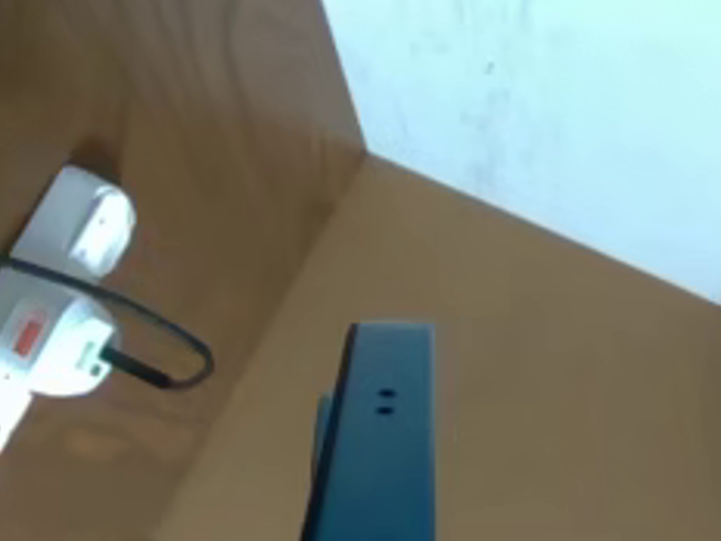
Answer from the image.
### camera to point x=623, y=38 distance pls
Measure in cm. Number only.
56.8

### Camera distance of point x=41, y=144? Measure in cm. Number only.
49.5

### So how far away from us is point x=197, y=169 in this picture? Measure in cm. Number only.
66.6

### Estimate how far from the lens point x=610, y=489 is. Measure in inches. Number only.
32.4

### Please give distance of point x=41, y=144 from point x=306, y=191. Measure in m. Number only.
0.401

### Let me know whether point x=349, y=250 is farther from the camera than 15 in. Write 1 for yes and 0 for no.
1

